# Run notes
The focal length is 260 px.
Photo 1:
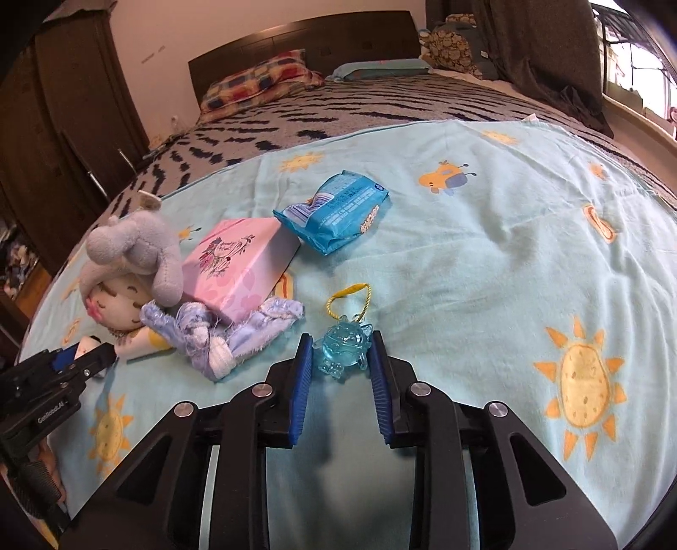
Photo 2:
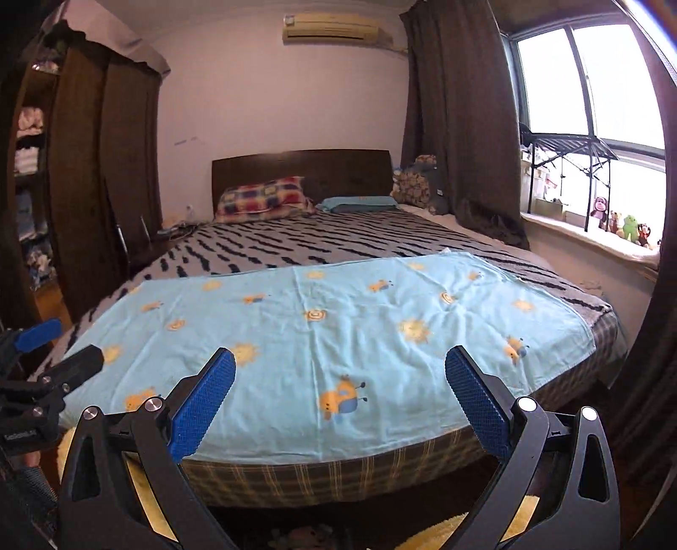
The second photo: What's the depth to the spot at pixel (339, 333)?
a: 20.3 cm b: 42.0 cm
b: 42.0 cm
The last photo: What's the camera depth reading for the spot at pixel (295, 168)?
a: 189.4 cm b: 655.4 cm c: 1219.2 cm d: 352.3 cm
a: 189.4 cm
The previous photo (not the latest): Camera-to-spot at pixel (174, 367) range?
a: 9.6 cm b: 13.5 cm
b: 13.5 cm
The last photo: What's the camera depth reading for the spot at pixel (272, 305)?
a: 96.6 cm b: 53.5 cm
b: 53.5 cm
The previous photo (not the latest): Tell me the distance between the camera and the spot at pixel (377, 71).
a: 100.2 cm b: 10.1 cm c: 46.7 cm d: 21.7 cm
a: 100.2 cm
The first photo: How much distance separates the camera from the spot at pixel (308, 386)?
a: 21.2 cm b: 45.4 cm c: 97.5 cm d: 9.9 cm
d: 9.9 cm
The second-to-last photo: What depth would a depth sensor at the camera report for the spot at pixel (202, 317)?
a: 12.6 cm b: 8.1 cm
a: 12.6 cm
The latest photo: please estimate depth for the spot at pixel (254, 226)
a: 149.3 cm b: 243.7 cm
a: 149.3 cm
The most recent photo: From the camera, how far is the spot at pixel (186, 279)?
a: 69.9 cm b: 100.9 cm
a: 69.9 cm
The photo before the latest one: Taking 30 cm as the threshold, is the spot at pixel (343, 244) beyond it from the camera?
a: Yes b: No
b: No
